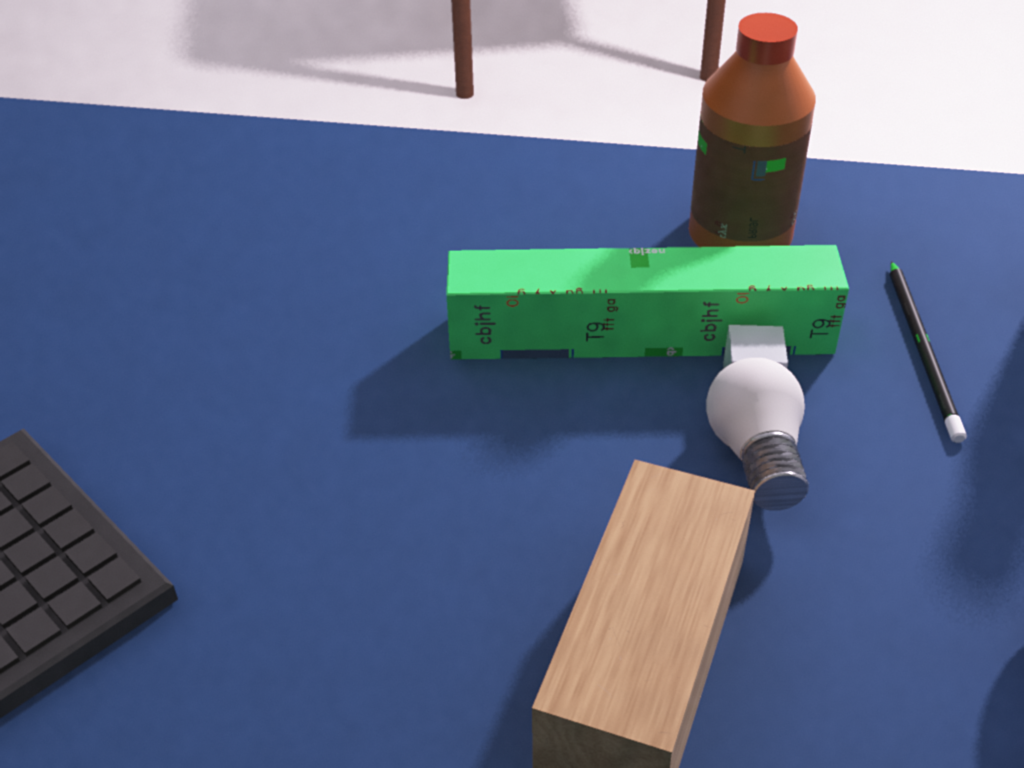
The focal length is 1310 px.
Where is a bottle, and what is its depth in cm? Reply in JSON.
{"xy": [752, 140], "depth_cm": 67.2}
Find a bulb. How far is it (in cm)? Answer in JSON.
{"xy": [762, 428], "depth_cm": 58.6}
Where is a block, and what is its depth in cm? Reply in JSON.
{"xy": [644, 625], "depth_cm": 49.6}
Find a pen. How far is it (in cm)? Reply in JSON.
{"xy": [927, 356], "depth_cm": 66.1}
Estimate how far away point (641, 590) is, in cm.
50.8
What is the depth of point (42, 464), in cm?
60.6
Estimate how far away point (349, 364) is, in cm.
67.3
